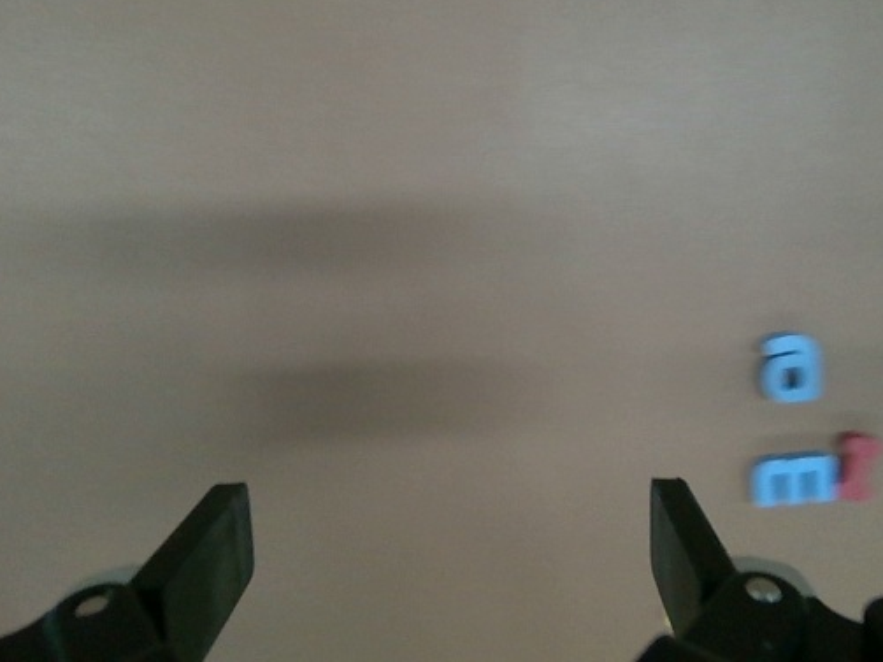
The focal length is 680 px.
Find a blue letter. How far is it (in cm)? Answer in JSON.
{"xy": [792, 380], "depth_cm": 31.9}
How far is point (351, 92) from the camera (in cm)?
30.4
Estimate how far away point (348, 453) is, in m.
0.322
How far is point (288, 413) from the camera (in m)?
0.320
